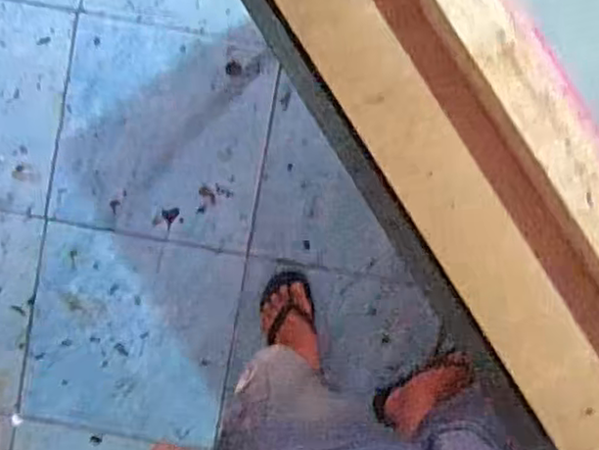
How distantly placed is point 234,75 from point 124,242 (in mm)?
382

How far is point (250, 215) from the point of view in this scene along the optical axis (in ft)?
4.18

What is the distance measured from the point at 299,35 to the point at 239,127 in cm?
73.9

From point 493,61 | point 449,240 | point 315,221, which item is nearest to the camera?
point 493,61

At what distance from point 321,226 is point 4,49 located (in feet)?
2.22

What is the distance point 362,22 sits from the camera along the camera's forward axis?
0.52 meters

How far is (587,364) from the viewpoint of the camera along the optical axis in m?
0.53

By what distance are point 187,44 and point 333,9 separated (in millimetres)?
776

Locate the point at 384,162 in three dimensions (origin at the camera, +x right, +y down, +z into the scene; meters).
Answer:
(0.067, -0.049, 0.529)

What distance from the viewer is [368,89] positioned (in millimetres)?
523

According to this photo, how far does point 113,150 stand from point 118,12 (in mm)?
255

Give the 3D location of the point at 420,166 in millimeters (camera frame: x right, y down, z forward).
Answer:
(95, -46, 527)

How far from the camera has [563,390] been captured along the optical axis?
1.755 ft

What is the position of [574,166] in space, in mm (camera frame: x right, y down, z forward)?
(196, -41, 476)

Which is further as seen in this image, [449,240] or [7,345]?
[7,345]

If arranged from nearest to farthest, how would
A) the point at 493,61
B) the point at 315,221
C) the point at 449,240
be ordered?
the point at 493,61 < the point at 449,240 < the point at 315,221

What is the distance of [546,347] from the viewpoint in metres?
0.54

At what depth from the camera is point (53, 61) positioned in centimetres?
125.7

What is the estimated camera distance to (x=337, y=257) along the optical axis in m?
1.25

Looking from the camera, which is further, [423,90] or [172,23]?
[172,23]

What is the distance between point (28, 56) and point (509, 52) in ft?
3.39

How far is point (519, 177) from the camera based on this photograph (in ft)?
1.72

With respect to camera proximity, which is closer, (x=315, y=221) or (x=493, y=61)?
(x=493, y=61)
